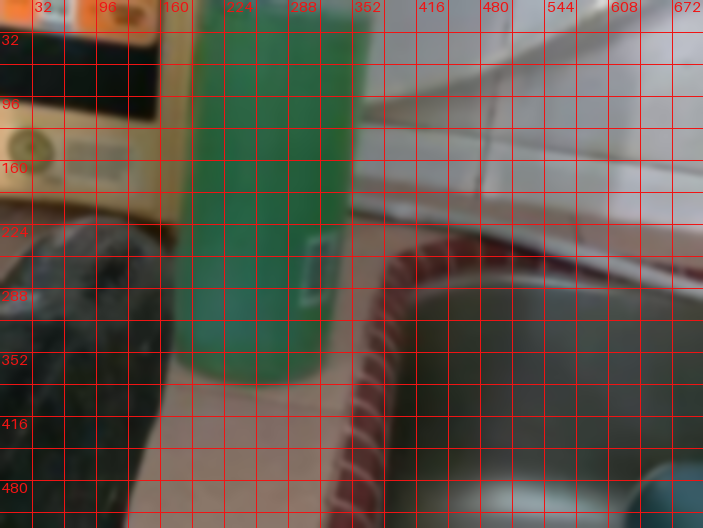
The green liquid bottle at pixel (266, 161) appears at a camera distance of thirty-one centimetres.
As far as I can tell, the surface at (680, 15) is fifty-three centimetres from the camera.
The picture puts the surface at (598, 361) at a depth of fifty-two centimetres.
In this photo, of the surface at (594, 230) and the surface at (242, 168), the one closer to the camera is the surface at (242, 168).
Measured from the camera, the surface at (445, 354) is forty-nine centimetres away.
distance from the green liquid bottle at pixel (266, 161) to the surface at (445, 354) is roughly twenty centimetres
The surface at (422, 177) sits fifty-eight centimetres from the camera.
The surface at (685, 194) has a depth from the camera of fifty-seven centimetres.
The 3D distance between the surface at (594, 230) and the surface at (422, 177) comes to eleven centimetres.
